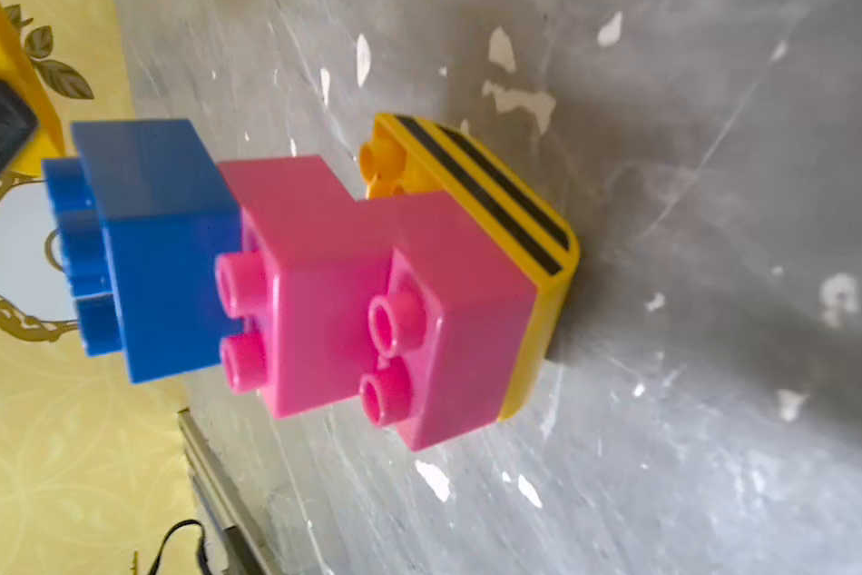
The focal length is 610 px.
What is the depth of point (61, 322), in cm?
59.8
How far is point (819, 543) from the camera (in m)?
0.094
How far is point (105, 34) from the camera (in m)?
0.547
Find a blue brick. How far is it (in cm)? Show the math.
Position in the image: (145, 207)
Edge pixels: (124, 122), (183, 372)
Apparent size = √((183 - 124)² + (372 - 122)²) = 257 px
Real size ≈ 4.4 cm
Depth = focal length × real size / apparent size = 610 × 4.4 / 257 = 10.4 cm
